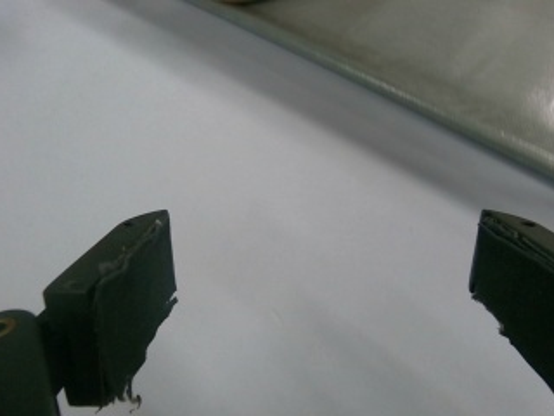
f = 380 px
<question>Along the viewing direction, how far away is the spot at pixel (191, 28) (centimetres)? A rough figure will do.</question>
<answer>about 30 cm</answer>
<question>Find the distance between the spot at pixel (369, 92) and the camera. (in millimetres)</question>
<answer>about 237 mm</answer>
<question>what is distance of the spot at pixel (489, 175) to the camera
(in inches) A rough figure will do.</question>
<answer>about 8 in</answer>
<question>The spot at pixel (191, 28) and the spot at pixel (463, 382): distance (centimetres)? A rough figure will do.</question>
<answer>about 29 cm</answer>
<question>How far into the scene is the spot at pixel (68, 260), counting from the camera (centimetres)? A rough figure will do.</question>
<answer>about 20 cm</answer>
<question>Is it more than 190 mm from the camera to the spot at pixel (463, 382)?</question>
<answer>nope</answer>
